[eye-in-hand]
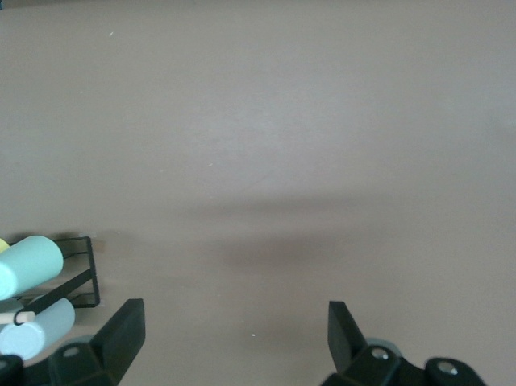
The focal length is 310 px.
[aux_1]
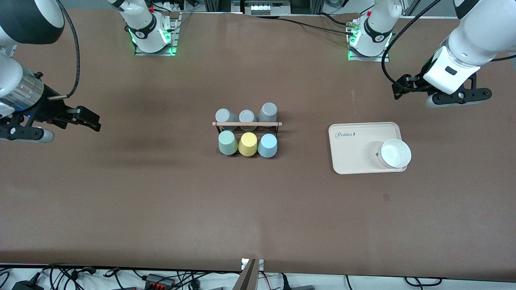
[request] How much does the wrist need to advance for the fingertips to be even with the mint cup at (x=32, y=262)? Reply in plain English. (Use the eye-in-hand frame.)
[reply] Only counting the approach direction, the mint cup at (x=32, y=262) is forward of the fingertip plane by 0.27 m.
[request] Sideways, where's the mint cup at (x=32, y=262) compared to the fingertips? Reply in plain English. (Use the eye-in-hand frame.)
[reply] The side offset from the fingertips to the mint cup at (x=32, y=262) works out to 0.31 m to the left.
